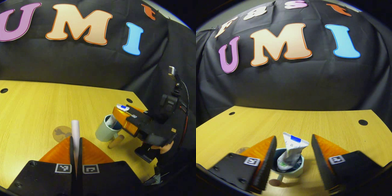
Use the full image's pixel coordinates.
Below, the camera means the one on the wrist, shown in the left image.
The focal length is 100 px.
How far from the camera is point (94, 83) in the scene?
677 millimetres

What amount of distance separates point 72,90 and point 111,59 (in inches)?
13.31

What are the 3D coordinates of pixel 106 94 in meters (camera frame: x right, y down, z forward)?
(0.057, -0.027, 0.643)

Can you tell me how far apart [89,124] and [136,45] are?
2.131 ft

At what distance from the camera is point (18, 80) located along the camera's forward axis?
447 millimetres

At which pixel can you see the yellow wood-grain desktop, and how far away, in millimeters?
[21,115], 289 millimeters

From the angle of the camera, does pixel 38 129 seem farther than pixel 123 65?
No

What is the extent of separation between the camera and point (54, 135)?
28.5 centimetres

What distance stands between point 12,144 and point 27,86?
0.411 meters

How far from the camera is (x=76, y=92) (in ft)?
1.815

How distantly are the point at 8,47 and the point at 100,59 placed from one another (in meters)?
0.562

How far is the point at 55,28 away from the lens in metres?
0.327

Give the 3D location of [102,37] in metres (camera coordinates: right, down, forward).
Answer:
(0.047, -0.396, 0.453)

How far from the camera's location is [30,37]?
0.985 feet

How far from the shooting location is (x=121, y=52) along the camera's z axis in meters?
0.557

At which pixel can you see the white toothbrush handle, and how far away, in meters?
(75, 134), 0.133 meters

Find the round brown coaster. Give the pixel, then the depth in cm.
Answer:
(61, 131), 30.8 cm

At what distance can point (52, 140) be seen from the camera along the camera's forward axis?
26.9 centimetres

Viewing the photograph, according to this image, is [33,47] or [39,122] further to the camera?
[33,47]

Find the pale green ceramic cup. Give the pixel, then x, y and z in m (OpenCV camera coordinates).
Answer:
[103, 133], at (0.023, 0.133, 0.301)
